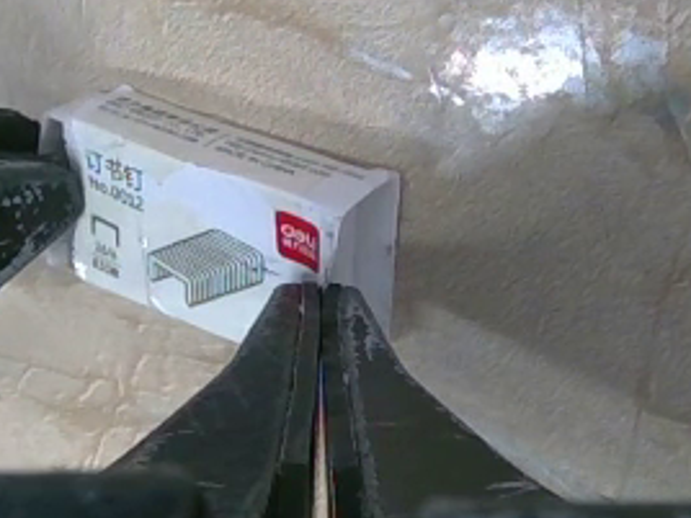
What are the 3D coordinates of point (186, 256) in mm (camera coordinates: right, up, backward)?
(-25, 1, -160)

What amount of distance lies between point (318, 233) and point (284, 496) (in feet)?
0.226

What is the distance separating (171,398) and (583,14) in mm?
114

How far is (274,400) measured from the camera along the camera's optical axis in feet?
0.323

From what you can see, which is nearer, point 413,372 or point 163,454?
point 163,454

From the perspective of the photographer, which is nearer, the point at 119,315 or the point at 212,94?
the point at 212,94

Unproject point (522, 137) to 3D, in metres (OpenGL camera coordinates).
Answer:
(0.024, 0.017, -0.139)

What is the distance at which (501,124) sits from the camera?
140 millimetres

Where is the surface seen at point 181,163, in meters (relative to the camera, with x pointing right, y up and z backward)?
(-0.025, 0.015, -0.152)

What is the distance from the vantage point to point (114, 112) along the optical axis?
0.164m

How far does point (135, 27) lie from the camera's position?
16.6 centimetres

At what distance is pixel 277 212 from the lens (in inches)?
5.74

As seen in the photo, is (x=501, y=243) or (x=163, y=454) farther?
(x=501, y=243)

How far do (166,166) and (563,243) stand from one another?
2.37 inches

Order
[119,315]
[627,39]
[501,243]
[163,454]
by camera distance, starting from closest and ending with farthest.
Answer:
[163,454], [627,39], [501,243], [119,315]

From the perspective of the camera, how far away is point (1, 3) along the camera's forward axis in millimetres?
180

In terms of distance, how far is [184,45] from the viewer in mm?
162

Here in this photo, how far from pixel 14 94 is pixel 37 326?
0.052 meters

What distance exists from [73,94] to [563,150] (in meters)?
0.090

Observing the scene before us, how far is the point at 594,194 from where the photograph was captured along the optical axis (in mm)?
137

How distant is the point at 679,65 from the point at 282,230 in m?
0.058

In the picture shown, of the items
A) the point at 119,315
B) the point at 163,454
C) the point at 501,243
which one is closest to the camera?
the point at 163,454

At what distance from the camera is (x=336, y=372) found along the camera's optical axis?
0.355 ft
